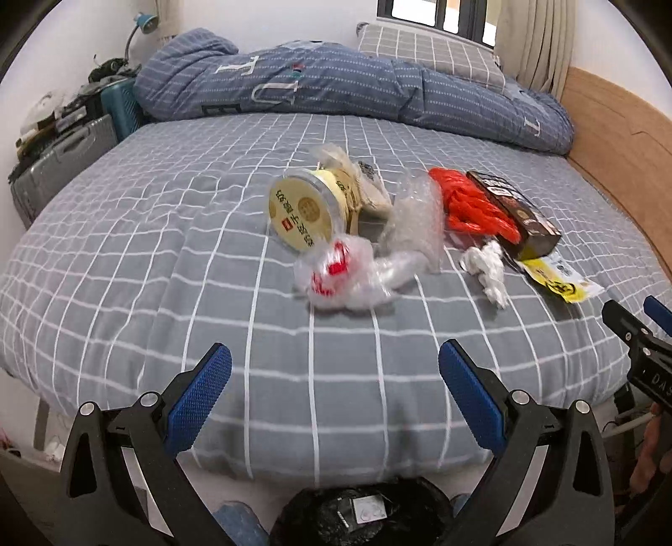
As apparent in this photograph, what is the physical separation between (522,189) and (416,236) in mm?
437

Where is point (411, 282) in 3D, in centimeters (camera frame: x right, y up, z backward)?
(7.2, -0.6, -23.3)

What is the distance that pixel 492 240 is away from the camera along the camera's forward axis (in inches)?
9.36

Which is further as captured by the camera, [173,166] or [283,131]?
[283,131]

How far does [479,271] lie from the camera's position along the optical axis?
240 mm

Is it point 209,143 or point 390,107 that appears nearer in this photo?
point 209,143

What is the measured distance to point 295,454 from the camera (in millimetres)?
142

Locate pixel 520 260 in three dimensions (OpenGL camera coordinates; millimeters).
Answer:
(235, 19, -264)

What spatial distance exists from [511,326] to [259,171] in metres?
0.392

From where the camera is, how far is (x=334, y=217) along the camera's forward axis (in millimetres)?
211

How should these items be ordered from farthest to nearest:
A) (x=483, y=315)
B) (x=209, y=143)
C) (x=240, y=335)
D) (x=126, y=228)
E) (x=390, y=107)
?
(x=390, y=107) > (x=209, y=143) > (x=126, y=228) > (x=483, y=315) > (x=240, y=335)

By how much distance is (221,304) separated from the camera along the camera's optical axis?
0.641 feet

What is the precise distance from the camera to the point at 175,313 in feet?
0.601

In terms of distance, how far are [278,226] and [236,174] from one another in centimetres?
18.3

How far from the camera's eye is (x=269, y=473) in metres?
0.141

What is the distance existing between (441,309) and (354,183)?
0.448 feet

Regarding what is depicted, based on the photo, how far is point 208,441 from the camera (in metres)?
0.141

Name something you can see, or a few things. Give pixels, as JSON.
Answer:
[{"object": "bin", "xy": [361, 516]}]
